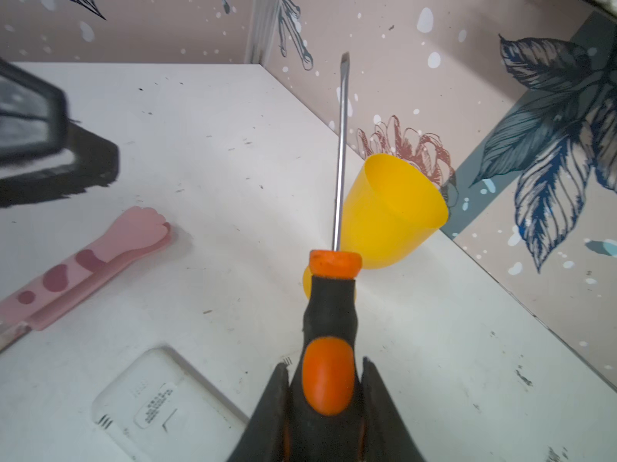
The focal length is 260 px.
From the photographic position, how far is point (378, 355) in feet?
0.989

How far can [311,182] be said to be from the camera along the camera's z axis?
1.463 ft

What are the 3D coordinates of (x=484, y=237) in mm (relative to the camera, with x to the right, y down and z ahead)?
(350, 11, 489)

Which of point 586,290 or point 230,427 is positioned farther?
point 586,290

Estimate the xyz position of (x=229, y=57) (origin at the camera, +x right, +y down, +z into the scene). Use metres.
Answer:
(-0.192, -0.402, 0.650)

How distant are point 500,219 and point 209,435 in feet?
1.748

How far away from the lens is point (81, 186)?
0.379ft

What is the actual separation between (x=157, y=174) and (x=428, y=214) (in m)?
0.331

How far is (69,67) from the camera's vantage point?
408mm

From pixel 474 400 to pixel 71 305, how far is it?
0.430m

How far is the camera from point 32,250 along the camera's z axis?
25.2cm

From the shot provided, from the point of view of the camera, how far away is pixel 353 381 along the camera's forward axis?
79mm

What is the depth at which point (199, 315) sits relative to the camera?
0.873 ft

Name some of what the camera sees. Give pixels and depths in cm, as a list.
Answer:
- knife (88, 264): 23.1 cm
- screwdriver (329, 312): 8.2 cm

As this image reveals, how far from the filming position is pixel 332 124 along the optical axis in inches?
24.50

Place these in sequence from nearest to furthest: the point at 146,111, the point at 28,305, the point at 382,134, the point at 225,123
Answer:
1. the point at 28,305
2. the point at 146,111
3. the point at 225,123
4. the point at 382,134

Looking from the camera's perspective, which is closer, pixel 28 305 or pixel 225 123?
pixel 28 305

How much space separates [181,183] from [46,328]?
189 mm
